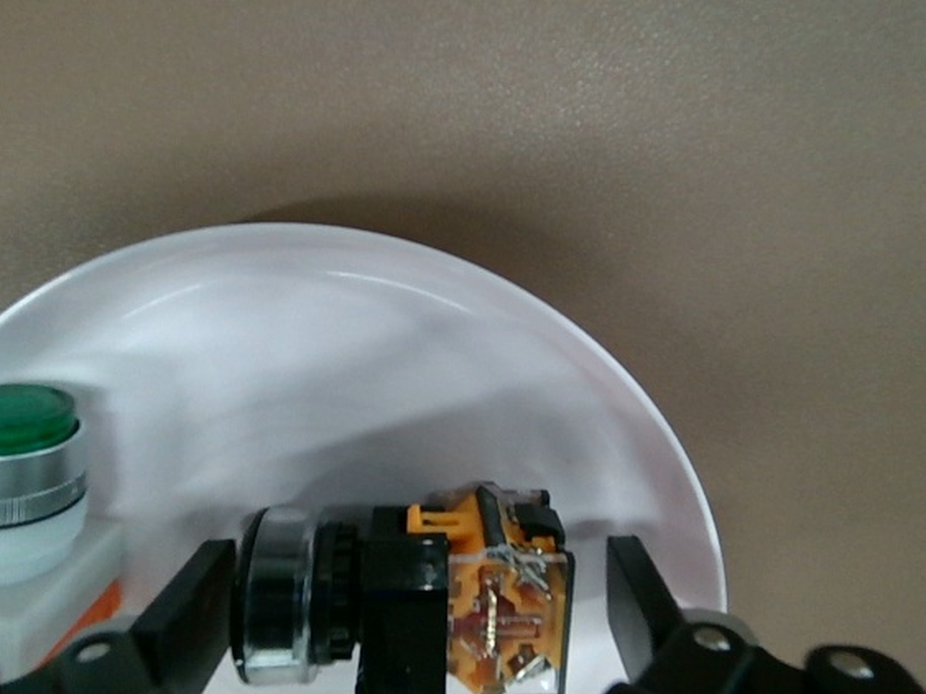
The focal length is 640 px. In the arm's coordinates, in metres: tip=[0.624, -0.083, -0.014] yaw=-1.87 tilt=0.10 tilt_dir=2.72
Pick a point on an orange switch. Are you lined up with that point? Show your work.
Orange switch: pixel (402, 606)
Going straight down, the gripper lands at: (422, 550)
Offset right in the image ≈ -0.001 m
Offset up in the image ≈ 0.010 m (measured parallel to the ground, though from here the point appears below the landing spot)
Image right, in the arm's axes = (cos(yaw), sin(yaw)) = (cos(-1.87), sin(-1.87)) = (-0.295, -0.956)
Image up, in the arm's axes = (-sin(yaw), cos(yaw)) = (0.956, -0.295)
Move = offset right × image right + offset up × image up = -0.001 × (-0.295, -0.956) + 0.010 × (0.956, -0.295) = (0.010, -0.002) m
New position = tip + move = (0.624, -0.083) + (0.010, -0.002) = (0.634, -0.085) m
Distance to move = √(0.010² + (-0.002)²) = 0.010 m
Lined up (within 0.02 m)? 0.010 < 0.02, so yes
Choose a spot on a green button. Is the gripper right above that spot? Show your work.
Green button: pixel (4, 464)
Going straight down, the gripper lands at: (422, 550)
Offset right in the image ≈ -0.077 m
Offset up in the image ≈ 0.041 m
Image right, in the arm's axes = (cos(yaw), sin(yaw)) = (cos(-1.87), sin(-1.87)) = (-0.295, -0.956)
Image up, in the arm's axes = (-sin(yaw), cos(yaw)) = (0.956, -0.295)
Move = offset right × image right + offset up × image up = -0.077 × (-0.295, -0.956) + 0.041 × (0.956, -0.295) = (0.062, 0.062) m
New position = tip + move = (0.624, -0.083) + (0.062, 0.062) = (0.686, -0.021) m
Distance to move = √(0.062² + 0.062²) = 0.088 m
Lined up (within 0.02 m)? 0.088 ≥ 0.02, so no
